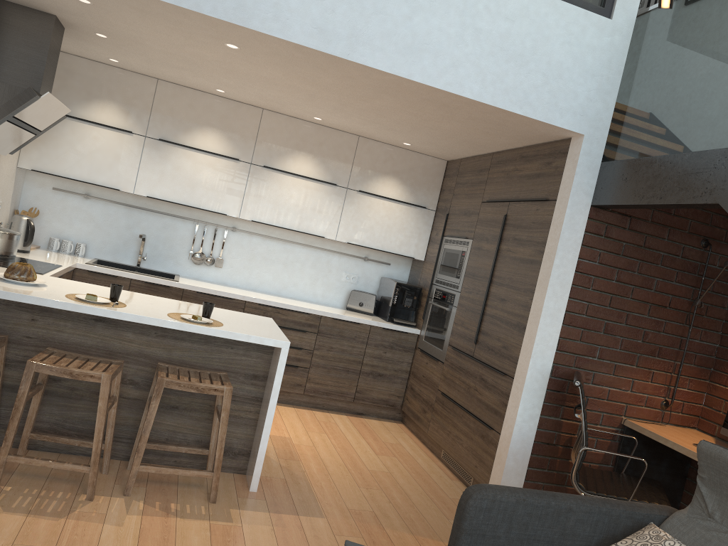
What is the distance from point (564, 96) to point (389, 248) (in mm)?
2354

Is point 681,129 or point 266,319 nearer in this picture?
point 681,129

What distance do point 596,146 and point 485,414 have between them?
6.11ft

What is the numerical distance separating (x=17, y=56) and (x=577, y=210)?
3508mm

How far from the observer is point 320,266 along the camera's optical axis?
589cm

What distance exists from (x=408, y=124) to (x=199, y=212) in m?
2.09

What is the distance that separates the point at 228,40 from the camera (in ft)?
11.6

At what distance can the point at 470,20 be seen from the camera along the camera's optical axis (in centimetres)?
353

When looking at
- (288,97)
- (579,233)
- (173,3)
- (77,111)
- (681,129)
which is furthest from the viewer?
(77,111)

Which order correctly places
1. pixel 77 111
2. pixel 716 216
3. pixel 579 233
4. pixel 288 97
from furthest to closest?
pixel 77 111
pixel 288 97
pixel 716 216
pixel 579 233

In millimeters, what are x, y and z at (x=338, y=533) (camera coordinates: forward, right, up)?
(3193, -131, -1319)

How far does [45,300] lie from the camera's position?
3088 millimetres

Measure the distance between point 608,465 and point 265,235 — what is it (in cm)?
334

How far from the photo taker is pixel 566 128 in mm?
3754

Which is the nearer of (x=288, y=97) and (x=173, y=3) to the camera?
(x=173, y=3)

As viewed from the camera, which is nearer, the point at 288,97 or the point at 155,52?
the point at 155,52

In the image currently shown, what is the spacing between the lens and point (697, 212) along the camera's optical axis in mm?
4066

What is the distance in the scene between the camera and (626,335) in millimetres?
4011

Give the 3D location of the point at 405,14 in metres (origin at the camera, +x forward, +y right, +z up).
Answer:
(3.43, 0.23, 1.41)

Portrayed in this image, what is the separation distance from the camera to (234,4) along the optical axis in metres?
3.19

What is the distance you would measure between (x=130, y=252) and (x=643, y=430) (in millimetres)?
4201

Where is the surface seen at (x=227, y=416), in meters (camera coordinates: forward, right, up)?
(3.20, -0.69, -0.73)

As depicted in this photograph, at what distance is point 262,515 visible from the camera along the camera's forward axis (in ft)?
10.5
